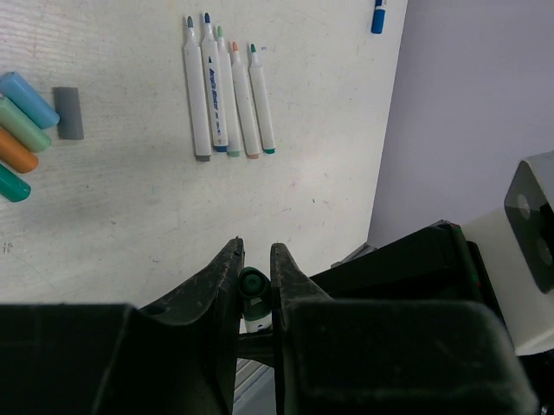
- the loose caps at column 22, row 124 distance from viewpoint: 18.0 centimetres
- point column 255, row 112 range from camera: 34.5 centimetres
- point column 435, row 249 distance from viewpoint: 14.7 centimetres
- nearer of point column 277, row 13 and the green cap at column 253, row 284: the green cap at column 253, row 284
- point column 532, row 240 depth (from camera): 13.0 centimetres
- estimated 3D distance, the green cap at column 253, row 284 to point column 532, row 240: 10.9 centimetres
